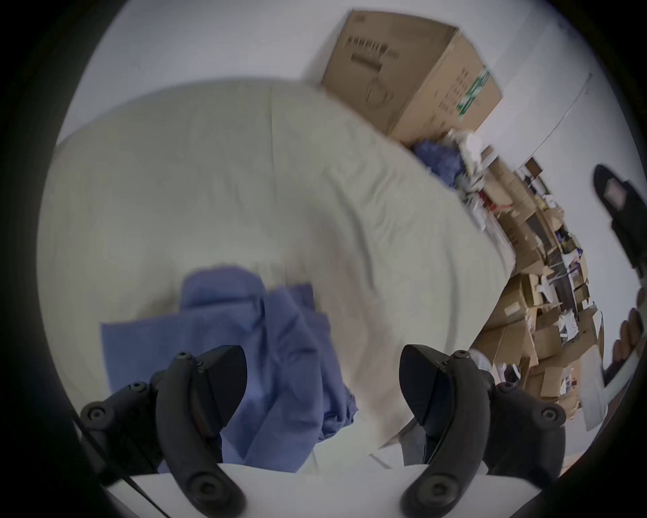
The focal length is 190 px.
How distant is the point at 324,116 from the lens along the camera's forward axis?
0.470 metres

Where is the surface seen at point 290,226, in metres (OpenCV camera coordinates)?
(-0.044, -0.045, 0.249)

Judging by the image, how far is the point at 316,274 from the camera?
23.0 cm

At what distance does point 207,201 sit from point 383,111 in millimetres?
646

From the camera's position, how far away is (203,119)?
1.011ft

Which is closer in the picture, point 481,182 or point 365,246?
point 365,246

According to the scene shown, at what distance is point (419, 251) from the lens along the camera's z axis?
0.314 metres

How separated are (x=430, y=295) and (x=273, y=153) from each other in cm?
36.9

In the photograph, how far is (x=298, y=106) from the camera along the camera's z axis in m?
0.457

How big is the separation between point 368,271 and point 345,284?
0.040 meters

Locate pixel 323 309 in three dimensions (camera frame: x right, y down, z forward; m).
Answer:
(0.000, 0.057, 0.213)

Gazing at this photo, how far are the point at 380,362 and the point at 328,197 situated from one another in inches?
9.88

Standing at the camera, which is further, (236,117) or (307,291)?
(236,117)

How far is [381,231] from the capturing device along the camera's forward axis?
0.301 m

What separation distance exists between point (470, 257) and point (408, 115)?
483 mm

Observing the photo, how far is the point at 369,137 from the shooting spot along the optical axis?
48.8cm

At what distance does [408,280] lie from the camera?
0.275 meters

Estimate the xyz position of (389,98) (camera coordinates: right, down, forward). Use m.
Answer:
(0.224, -0.550, 0.476)

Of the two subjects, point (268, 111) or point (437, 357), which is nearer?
point (437, 357)

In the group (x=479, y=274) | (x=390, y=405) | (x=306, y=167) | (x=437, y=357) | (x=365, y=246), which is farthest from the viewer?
(x=479, y=274)

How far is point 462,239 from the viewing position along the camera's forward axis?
402mm

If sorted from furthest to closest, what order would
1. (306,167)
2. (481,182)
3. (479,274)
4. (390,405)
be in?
(481,182) → (479,274) → (306,167) → (390,405)

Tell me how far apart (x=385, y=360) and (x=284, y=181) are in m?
0.293
